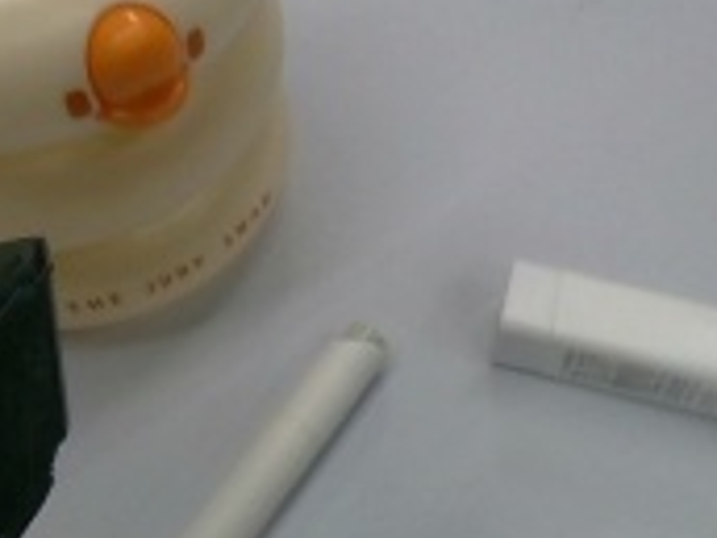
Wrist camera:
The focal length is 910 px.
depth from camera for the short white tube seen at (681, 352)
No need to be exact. The estimated depth of the short white tube seen at (681, 352) from the camera is 20cm.
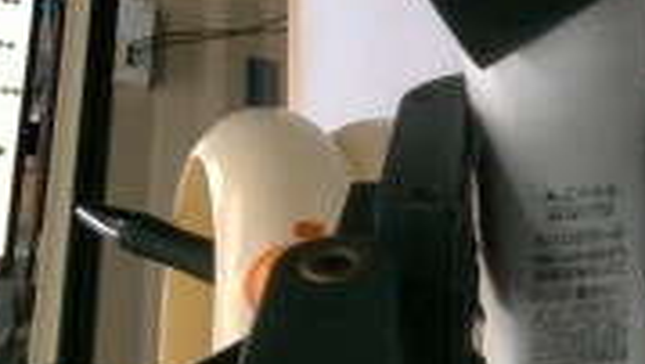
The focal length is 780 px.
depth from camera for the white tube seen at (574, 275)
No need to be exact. The estimated depth of the white tube seen at (574, 275) from the camera is 9cm.
